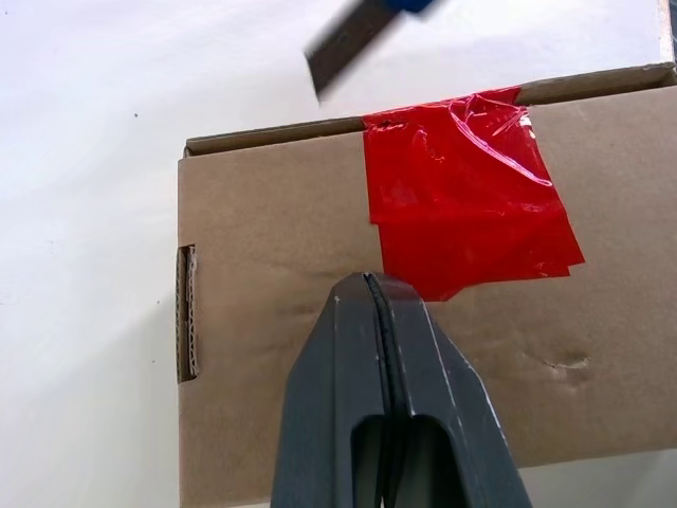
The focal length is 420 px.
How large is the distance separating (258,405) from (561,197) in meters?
0.092

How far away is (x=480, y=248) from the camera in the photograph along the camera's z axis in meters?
0.103

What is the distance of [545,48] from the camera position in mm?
202

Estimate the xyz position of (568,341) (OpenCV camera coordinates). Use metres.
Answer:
(0.053, 0.020, 0.096)

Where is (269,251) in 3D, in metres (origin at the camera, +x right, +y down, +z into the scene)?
(-0.018, -0.001, 0.108)

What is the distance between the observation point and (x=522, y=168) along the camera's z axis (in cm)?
11.1

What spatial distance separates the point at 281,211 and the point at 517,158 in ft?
0.214

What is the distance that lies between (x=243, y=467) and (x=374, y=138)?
9.0 cm

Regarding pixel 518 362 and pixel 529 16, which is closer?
pixel 518 362

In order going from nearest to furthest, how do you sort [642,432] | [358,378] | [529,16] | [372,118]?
[358,378]
[642,432]
[372,118]
[529,16]

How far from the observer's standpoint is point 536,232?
0.342 feet

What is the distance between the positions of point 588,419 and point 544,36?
0.624 ft

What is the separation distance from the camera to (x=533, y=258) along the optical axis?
0.103 metres

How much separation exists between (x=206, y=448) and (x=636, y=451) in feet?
0.303

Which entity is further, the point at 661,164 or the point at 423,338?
the point at 661,164

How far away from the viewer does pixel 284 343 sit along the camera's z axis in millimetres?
101

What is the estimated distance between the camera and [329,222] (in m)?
0.110

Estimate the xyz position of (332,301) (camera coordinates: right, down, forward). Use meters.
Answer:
(-0.001, 0.009, 0.082)

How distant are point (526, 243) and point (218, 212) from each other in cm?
8.1

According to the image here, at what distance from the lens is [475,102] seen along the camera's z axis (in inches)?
4.76

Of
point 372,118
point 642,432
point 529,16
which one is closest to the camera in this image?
point 642,432

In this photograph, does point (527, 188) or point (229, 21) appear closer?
point (527, 188)

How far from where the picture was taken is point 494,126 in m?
0.117
